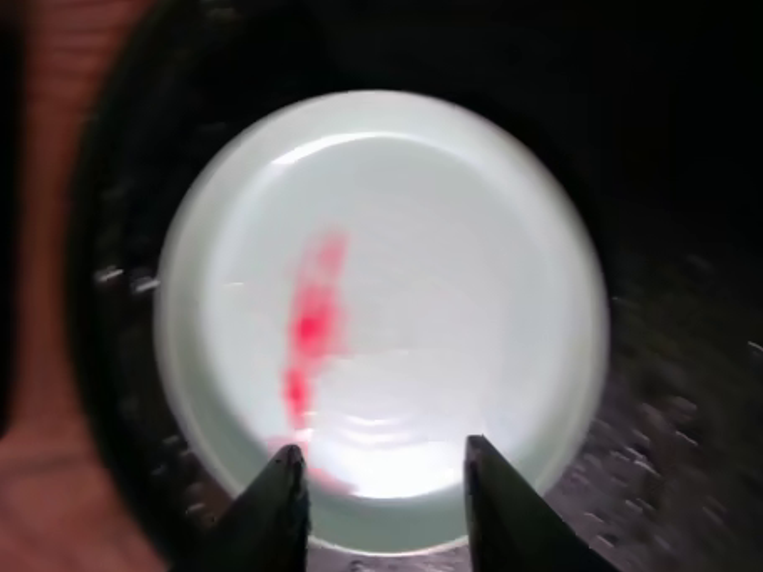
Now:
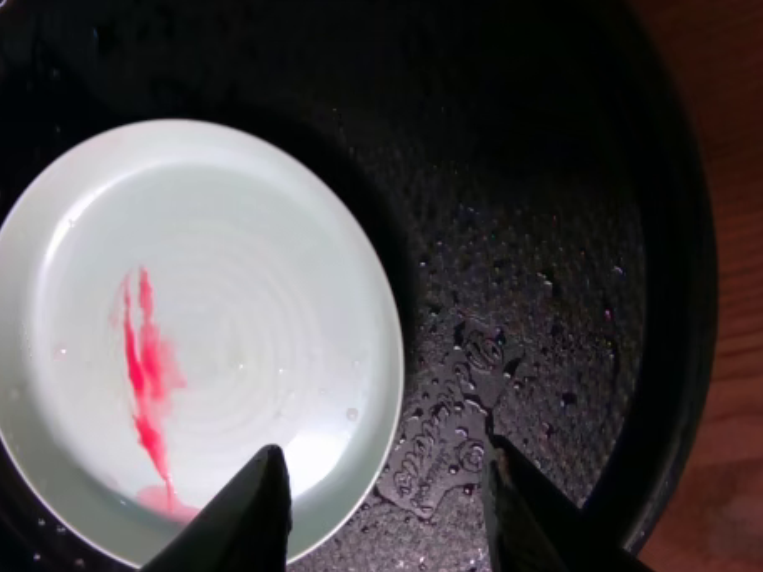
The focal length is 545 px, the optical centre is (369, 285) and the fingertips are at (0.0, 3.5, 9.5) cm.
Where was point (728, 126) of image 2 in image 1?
out of view
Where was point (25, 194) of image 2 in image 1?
[253, 132]
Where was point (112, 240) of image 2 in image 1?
[316, 195]
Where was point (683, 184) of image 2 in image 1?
out of view
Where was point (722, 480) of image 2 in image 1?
out of view
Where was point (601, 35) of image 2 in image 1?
out of view
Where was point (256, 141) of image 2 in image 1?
[505, 142]
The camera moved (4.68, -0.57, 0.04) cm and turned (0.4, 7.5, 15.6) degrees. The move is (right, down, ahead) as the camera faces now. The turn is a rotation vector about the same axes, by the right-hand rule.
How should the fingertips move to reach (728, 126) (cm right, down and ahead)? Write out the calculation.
In image 1: out of view, so can't triangulate
Depth ~ 18.9 cm
Right of the camera ~ 12.6 cm
Down from the camera ~ -5.6 cm
Offset = (right, down, depth) - fingertips = (12.6, -5.6, 18.9) - (0.0, 3.5, 9.5) = (12.6, -9.1, 9.4) cm
Would closing now pinch that exact spot? no
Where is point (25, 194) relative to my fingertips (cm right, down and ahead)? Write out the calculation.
In image 1: (253, 132)
Lens distortion: small
With the camera's turn undone = (253, 132) rotated by (-0.4, -7.5, -15.6) degrees = (138, 178)
Parallax in x = 138 - 25 = 113 px
Pixels from centre = 138 - 369 = -231 px
Depth = (focal length * move right - pixels from centre * move ahead) / parallax = (545 * 4.68 - (-231) * 0.04) / 113 = (2550.6 - (-9.24)) / 113 = 2559.84 / 113 = 22.7 cm
Right of the camera ~ -14.5 cm
Down from the camera ~ -3.8 cm
Offset = (right, down, depth) - fingertips = (-14.5, -3.8, 22.7) - (0.0, 3.5, 9.5) = (-14.5, -7.3, 13.2) cm
Would closing now pinch that exact spot? no
